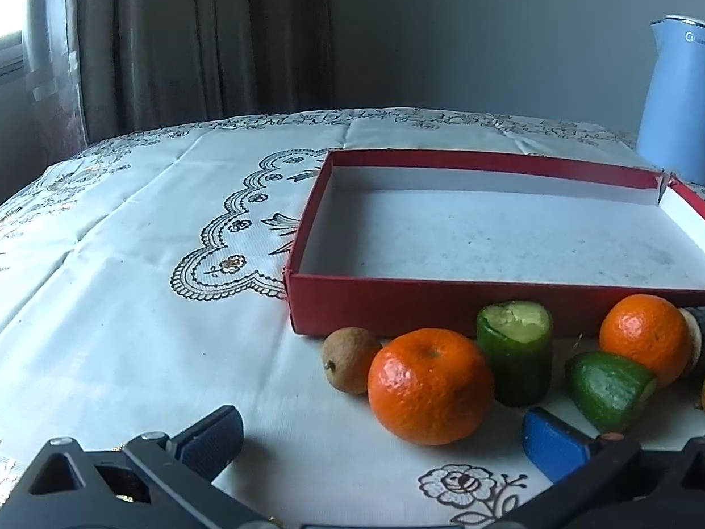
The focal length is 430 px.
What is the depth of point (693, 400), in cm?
15.5
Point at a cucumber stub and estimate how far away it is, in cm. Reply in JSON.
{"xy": [513, 330], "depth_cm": 15.6}
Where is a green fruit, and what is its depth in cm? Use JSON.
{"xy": [610, 390], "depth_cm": 14.0}
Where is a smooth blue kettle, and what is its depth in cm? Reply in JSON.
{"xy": [696, 95], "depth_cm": 38.0}
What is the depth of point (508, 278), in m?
0.233
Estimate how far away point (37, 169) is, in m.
0.605
